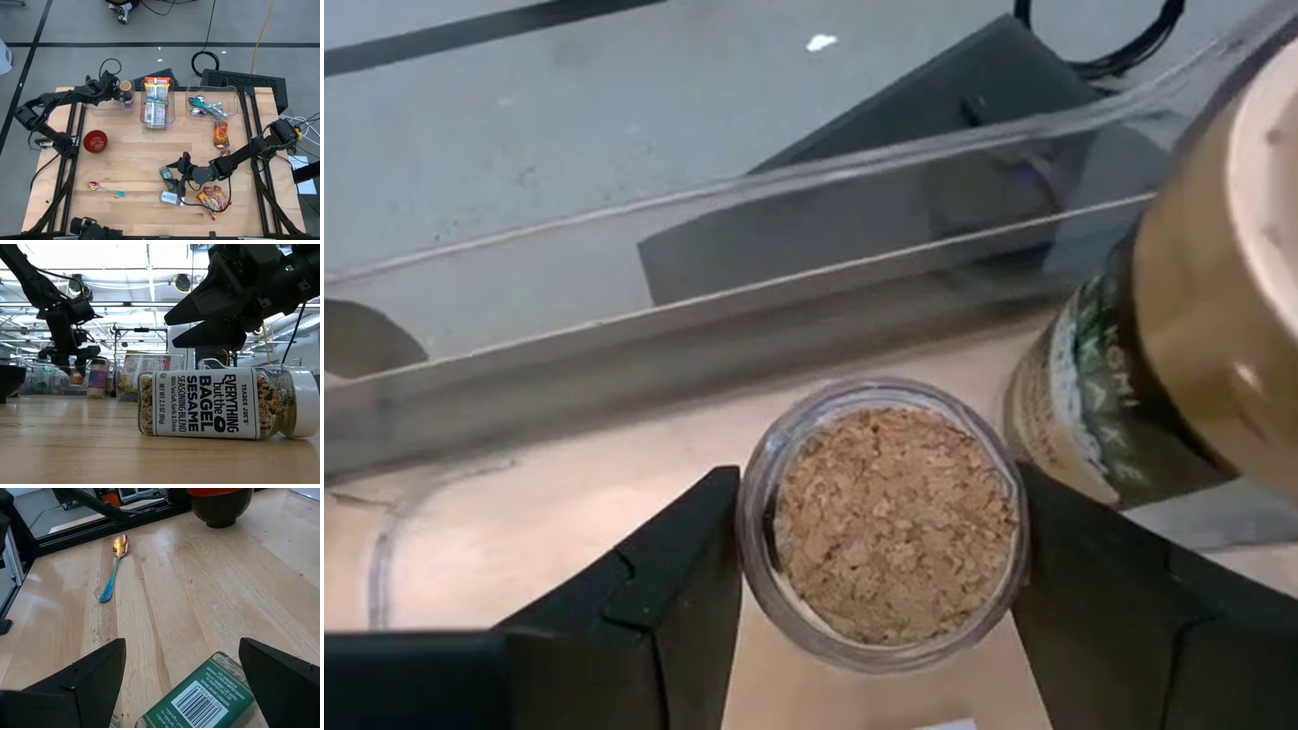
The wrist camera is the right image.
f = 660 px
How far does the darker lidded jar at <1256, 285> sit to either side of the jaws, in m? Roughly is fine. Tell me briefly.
For the darker lidded jar at <1256, 285>: 0.04 m right.
